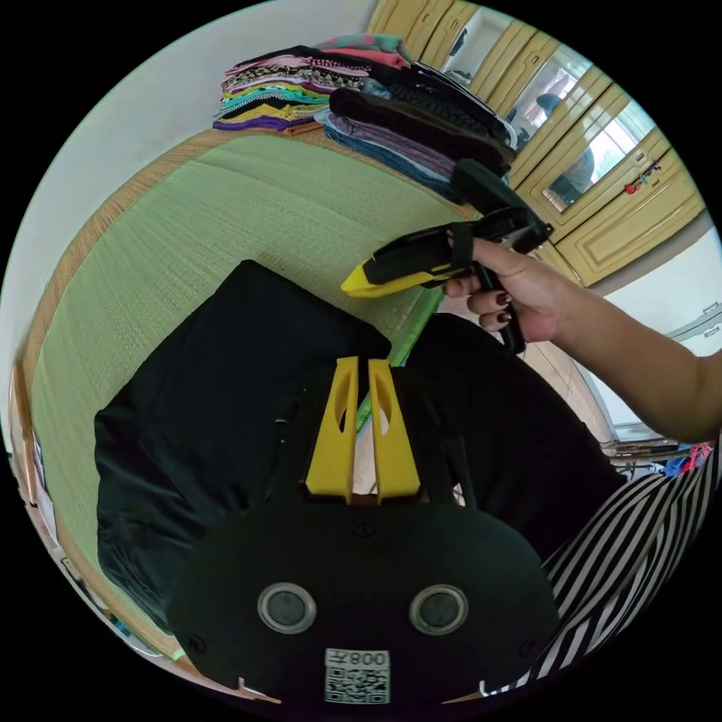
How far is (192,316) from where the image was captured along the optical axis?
0.26 meters

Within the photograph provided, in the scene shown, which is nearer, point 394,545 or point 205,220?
point 394,545

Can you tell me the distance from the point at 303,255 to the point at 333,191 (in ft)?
0.68

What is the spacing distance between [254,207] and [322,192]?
5.90 inches

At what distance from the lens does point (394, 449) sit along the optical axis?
0.245ft

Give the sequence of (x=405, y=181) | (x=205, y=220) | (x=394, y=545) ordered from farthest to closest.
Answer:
(x=405, y=181) → (x=205, y=220) → (x=394, y=545)

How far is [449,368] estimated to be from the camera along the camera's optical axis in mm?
266

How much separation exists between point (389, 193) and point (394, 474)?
0.56 meters

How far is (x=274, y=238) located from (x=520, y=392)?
473 millimetres

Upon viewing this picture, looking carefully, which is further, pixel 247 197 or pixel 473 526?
pixel 247 197

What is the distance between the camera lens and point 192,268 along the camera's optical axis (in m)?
0.28

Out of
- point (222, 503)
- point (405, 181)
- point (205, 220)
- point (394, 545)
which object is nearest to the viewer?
point (394, 545)

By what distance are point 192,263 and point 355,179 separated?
412mm

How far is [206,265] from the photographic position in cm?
28.8

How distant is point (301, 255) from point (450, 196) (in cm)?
43.2

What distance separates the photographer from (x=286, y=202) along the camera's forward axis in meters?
0.34

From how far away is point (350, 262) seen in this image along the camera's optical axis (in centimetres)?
33.7

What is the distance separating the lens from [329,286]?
12.55 inches

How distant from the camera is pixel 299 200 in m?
0.35

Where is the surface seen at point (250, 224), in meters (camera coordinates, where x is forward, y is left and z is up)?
(0.316, 0.216, 0.276)

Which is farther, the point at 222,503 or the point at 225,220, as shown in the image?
the point at 225,220

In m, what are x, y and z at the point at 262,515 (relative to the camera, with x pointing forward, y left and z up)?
(0.047, 0.029, -0.042)

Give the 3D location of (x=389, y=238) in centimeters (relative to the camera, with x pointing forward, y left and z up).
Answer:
(36.5, -5.2, 25.4)
